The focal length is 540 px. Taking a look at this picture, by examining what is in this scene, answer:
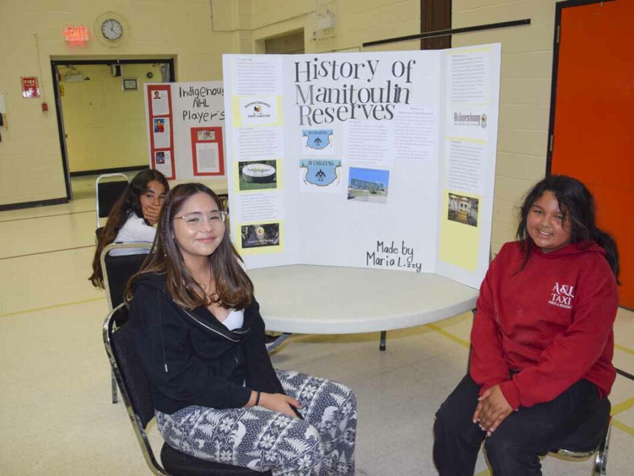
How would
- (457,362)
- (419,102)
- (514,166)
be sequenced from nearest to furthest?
(419,102) → (457,362) → (514,166)

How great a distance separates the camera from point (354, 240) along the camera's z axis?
7.27 ft

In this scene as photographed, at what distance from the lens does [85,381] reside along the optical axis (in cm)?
290

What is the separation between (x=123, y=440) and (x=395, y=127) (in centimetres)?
176

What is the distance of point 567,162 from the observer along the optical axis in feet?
13.2

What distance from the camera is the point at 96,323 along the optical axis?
3.64m

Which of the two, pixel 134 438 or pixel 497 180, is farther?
pixel 497 180

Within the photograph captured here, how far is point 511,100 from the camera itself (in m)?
4.42

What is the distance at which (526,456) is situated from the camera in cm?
152

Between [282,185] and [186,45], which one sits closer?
[282,185]

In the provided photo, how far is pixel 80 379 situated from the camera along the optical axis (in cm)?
292

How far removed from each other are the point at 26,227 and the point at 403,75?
5978mm

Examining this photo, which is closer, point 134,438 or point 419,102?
point 419,102

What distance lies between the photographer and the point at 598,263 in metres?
1.62

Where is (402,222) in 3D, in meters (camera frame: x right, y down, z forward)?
(0.34, -0.06, 2.12)

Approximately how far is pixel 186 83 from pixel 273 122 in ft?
12.2

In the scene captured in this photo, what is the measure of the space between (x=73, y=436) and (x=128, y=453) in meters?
0.31

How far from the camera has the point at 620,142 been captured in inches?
142

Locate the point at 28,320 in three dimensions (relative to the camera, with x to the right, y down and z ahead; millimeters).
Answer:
(-1948, 557, 3716)

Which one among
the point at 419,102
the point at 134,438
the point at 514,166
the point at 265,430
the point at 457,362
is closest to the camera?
the point at 265,430

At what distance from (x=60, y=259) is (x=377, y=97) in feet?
13.6

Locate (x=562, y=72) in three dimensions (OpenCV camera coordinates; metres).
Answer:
(1.80, -1.21, 3.93)

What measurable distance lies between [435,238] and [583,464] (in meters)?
1.08
